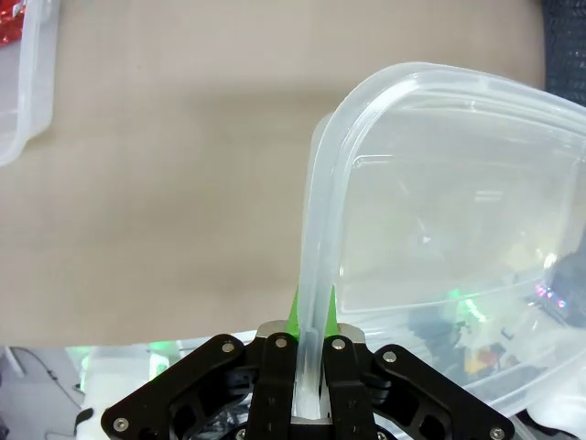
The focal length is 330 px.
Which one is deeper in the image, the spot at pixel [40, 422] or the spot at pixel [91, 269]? spot at pixel [40, 422]
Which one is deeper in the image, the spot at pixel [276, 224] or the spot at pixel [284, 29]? spot at pixel [276, 224]
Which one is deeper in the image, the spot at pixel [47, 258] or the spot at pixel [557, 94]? spot at pixel [557, 94]
